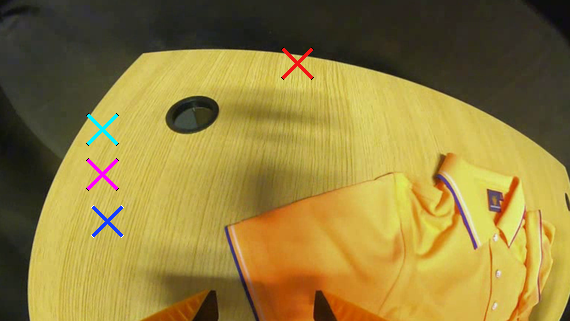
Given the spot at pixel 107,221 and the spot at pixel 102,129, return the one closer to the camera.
spot at pixel 107,221

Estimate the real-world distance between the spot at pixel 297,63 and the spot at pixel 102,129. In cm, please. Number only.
26.7

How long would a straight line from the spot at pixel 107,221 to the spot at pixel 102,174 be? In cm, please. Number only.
5.9

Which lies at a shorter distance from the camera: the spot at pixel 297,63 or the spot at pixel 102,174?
spot at pixel 102,174

